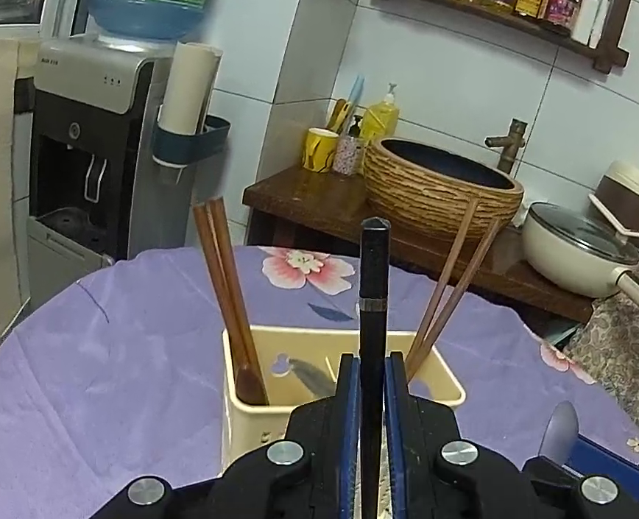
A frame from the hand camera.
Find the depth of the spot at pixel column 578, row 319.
33.3 inches

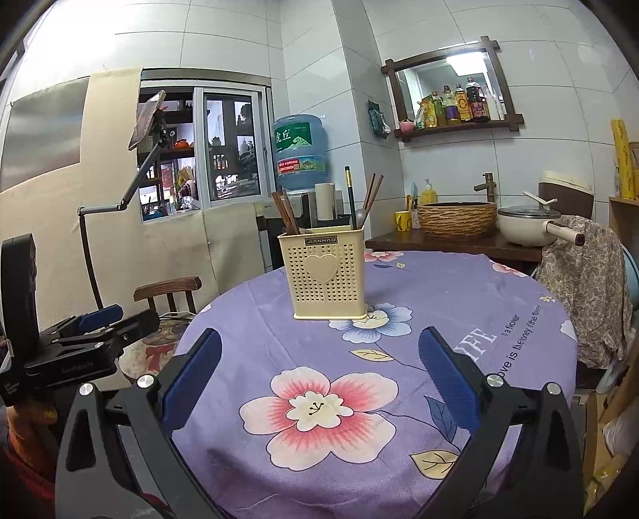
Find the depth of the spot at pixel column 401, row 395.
8.7 inches

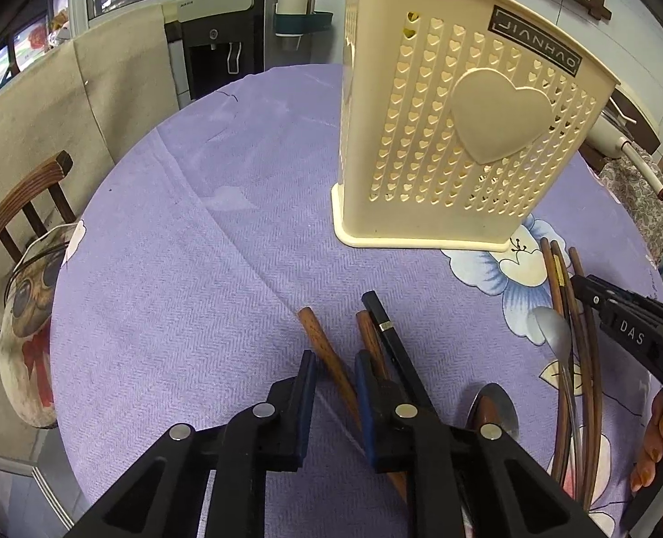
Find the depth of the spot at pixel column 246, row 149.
9.0 inches

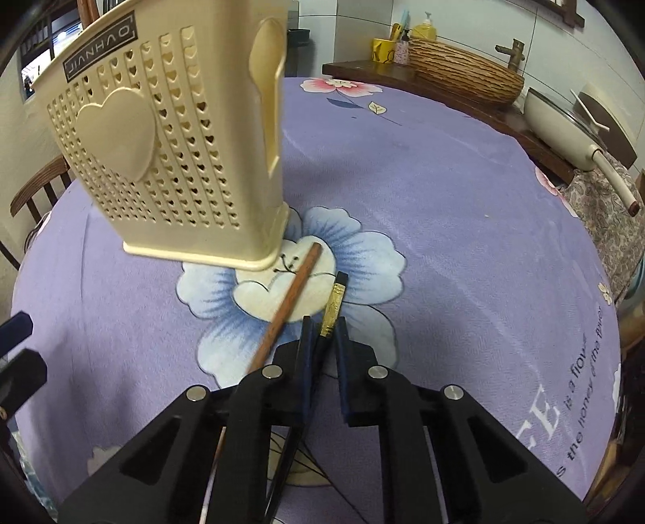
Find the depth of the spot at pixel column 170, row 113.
2.6 inches

